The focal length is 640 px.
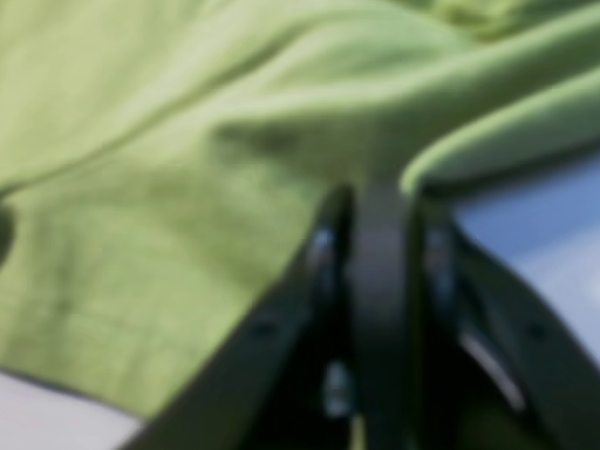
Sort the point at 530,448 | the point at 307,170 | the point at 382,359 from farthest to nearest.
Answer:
the point at 307,170
the point at 382,359
the point at 530,448

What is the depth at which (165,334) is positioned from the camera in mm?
133

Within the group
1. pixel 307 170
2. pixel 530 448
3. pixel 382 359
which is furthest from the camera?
pixel 307 170

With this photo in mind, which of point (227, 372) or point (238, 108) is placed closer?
point (227, 372)

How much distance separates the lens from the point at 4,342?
0.153 metres

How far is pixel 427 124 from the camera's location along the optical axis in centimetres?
11.8

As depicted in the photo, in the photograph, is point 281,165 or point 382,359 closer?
point 382,359

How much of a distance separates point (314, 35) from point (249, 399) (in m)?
0.083

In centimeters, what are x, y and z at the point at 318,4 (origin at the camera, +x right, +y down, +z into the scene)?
(0.4, -4.4, 13.4)

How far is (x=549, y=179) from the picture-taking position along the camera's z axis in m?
0.111

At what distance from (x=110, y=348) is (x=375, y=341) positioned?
69mm

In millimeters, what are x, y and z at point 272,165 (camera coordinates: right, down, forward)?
(-5, -11, 131)

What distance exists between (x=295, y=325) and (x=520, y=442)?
32mm

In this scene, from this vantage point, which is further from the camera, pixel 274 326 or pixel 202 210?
pixel 202 210

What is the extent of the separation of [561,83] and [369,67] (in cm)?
3.6

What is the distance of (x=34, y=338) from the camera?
0.148 metres

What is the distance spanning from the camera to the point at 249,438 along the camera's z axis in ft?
0.220

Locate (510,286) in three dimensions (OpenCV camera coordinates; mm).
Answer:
(30, 9, 88)

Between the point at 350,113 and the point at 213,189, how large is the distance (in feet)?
0.105

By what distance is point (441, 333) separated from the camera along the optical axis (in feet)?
0.294

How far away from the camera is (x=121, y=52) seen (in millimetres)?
160

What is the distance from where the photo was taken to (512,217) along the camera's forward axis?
0.113 metres
